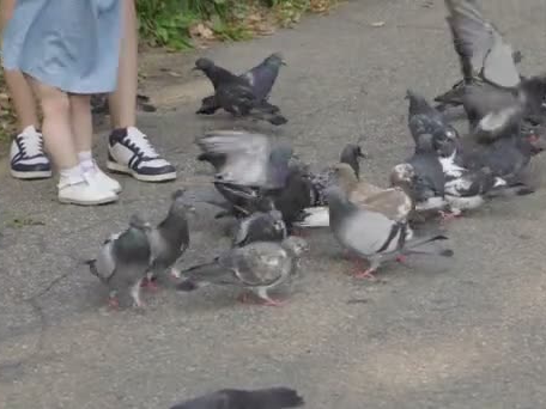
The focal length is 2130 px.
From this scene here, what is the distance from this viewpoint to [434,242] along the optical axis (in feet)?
28.7

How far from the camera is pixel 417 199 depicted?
924 centimetres

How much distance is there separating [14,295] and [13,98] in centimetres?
251

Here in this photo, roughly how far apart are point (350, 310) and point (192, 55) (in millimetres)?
6722

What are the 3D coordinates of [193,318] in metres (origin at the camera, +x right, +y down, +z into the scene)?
(-0.30, 0.43, 8.00)

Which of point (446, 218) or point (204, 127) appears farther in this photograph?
point (204, 127)

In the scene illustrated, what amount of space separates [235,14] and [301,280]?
24.9 feet

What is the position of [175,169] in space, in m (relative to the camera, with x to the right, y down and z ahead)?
(-0.49, -0.18, 10.70)

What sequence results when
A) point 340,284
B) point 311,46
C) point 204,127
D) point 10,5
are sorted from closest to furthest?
point 340,284
point 10,5
point 204,127
point 311,46

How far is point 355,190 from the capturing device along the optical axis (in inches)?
352

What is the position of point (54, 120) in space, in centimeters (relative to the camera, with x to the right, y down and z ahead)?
(-100, -39, 974)

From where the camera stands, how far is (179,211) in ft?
27.7

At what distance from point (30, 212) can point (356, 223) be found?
2035 millimetres

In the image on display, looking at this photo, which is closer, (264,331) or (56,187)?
(264,331)

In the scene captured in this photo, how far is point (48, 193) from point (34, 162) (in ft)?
1.04

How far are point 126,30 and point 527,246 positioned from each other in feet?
7.73

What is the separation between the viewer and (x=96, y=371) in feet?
24.0

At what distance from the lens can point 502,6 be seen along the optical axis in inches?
652

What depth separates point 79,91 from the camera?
973 cm

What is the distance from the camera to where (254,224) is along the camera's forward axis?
8.48 m

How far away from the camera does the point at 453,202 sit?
9.46m

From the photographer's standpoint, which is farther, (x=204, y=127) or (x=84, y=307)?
(x=204, y=127)

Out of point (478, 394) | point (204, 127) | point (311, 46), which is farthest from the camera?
point (311, 46)
